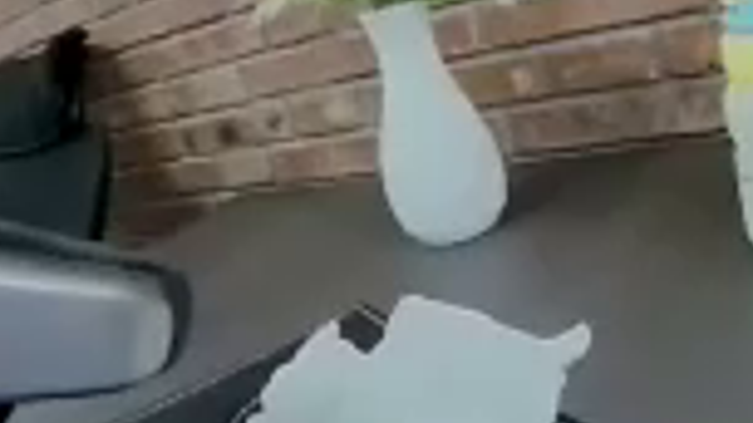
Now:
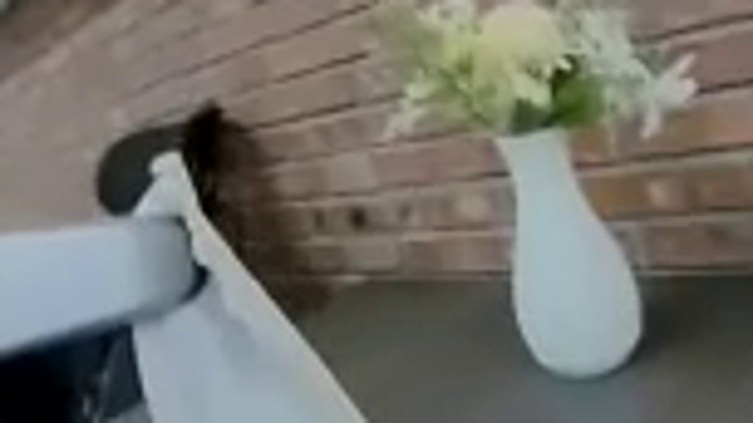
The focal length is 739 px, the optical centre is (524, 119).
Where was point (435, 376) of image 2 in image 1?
[313, 270]
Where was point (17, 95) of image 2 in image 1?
out of view
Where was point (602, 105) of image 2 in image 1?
out of view
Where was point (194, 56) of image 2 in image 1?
out of view
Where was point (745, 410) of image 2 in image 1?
[607, 254]
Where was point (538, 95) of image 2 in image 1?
out of view
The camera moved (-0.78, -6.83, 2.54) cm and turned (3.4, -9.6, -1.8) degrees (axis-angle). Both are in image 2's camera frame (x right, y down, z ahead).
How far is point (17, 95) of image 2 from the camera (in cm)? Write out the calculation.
Same point in image 1: out of view, so can't triangulate
Depth by eye ≈ 164.2 cm
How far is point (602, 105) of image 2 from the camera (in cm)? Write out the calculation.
Same point in image 1: out of view, so can't triangulate
Depth by eye ≈ 53.1 cm
